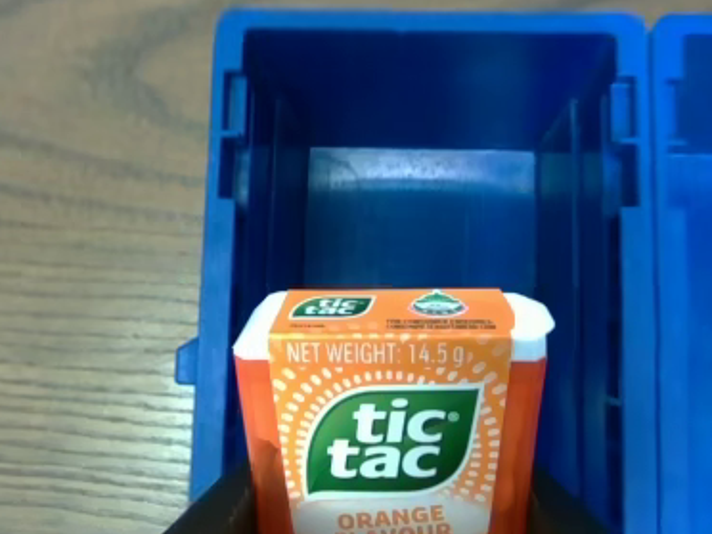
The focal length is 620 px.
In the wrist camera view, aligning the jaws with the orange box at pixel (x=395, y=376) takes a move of 2 mm to the right and 34 mm up.
